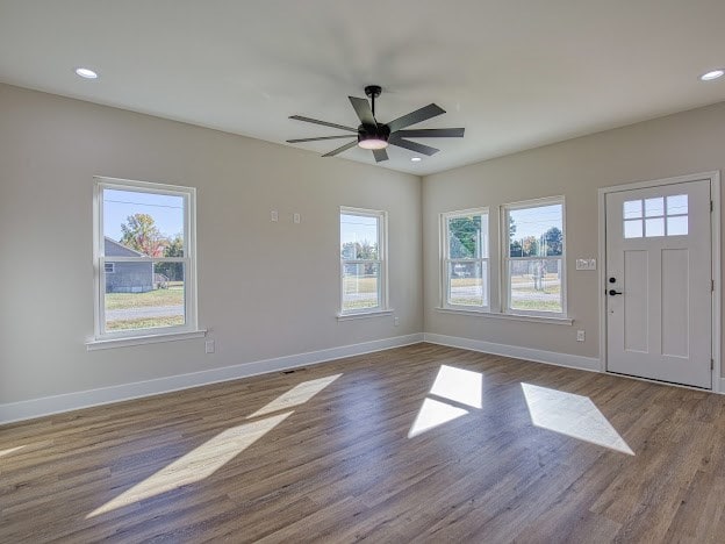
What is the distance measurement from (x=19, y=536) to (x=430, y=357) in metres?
4.44

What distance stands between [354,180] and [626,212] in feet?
11.2

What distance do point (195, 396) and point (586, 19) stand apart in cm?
443

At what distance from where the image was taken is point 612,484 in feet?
7.57

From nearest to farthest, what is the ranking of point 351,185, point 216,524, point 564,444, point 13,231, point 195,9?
1. point 216,524
2. point 195,9
3. point 564,444
4. point 13,231
5. point 351,185

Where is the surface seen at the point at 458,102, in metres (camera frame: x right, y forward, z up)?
(0.91, 3.73, 1.61)

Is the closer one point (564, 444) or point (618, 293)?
point (564, 444)

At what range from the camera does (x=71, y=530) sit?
1964 millimetres

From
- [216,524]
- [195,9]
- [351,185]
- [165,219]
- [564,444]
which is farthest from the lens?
[351,185]

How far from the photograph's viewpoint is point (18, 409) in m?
3.37

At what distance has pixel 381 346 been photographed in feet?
19.8

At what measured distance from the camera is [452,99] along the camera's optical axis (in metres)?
3.66

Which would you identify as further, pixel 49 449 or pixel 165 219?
pixel 165 219

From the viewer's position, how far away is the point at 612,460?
257 centimetres

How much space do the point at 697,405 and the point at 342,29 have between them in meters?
4.32

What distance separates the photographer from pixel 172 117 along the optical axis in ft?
13.4

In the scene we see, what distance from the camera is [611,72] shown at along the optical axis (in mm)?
3152

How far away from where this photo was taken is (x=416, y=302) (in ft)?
21.7

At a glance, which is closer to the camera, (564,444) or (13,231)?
(564,444)

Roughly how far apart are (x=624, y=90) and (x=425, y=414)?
11.0ft

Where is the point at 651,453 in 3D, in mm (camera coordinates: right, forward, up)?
(1956, 2660, -1232)

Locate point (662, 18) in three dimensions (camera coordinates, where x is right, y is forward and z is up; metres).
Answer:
(1.88, 2.46, 1.59)

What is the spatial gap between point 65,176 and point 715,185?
20.1 feet
